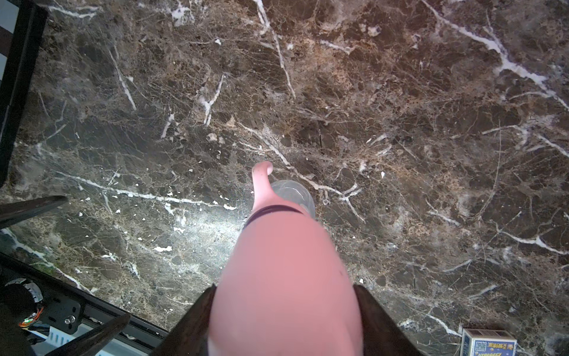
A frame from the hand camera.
In this photo, of the small printed box @ (487,342) and the pink cap @ (286,271), the one closer to the camera is the pink cap.
Point (484,322) is at a depth of 0.30 metres.
The distance between the lens and point (361,49) is 0.26 metres.
